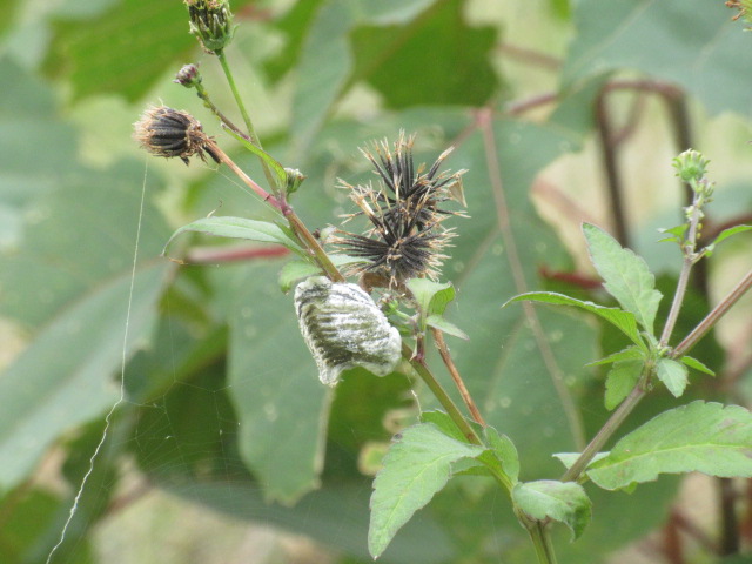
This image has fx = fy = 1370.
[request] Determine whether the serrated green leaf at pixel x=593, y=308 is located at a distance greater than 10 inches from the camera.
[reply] No.
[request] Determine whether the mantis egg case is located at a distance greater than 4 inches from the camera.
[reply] Yes.
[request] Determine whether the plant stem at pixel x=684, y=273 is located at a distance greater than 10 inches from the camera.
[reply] No.
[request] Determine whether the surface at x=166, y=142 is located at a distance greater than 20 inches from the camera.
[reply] No.
